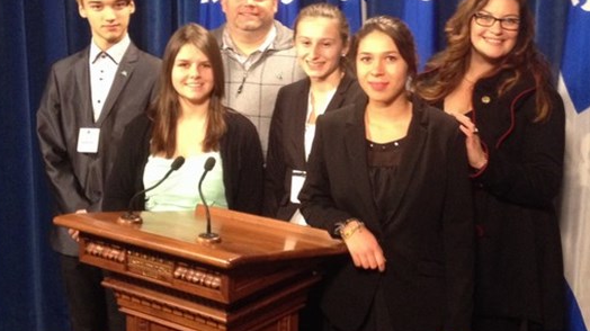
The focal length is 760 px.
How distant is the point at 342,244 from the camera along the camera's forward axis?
6.42 ft

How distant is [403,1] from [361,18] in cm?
21

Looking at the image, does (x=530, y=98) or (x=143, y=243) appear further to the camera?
(x=530, y=98)

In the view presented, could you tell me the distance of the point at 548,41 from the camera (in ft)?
9.31

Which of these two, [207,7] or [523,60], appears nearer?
[523,60]

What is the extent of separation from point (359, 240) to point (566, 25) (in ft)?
4.56

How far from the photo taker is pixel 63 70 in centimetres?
309

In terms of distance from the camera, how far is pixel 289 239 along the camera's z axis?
1.90m

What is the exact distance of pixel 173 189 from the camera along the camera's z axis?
236 cm

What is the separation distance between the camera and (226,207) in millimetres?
2452

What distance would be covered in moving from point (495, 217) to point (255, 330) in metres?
0.84

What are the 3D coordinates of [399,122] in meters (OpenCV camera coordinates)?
(0.28, -0.12, 2.04)

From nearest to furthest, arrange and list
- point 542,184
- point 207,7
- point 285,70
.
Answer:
point 542,184
point 285,70
point 207,7

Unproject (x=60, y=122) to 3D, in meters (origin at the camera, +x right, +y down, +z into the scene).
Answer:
(-0.94, -0.17, 3.08)

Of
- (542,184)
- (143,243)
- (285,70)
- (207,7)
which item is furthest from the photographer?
(207,7)

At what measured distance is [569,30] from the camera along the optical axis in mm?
2770

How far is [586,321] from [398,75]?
1.41m

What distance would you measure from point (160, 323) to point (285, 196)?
83cm

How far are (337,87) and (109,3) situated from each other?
3.25 ft

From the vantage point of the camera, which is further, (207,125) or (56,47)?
(56,47)

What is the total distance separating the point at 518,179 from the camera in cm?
215

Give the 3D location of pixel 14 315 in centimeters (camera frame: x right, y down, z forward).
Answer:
(-141, 75, 387)

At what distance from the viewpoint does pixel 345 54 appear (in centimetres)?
260
